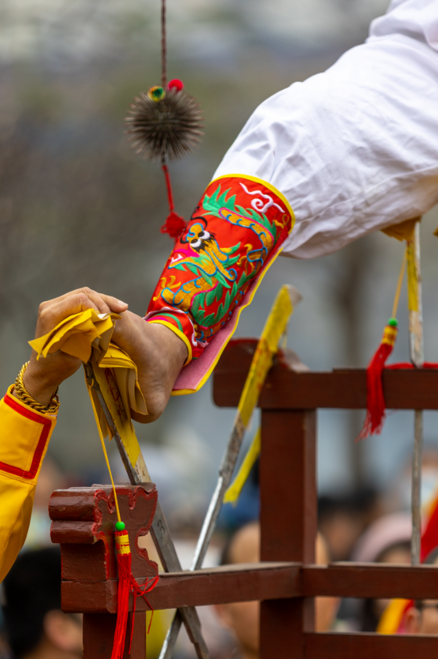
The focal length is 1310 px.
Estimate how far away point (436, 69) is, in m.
1.76
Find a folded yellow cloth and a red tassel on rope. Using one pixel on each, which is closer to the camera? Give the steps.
Folded yellow cloth: at (100, 352), depth ≈ 139.8 cm
Red tassel on rope: at (377, 384), depth ≈ 190.6 cm
Depths: 139.8 < 190.6
Answer: folded yellow cloth
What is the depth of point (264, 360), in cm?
197.7
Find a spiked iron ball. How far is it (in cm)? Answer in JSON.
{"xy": [164, 125], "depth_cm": 165.7}
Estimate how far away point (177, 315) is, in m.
1.53
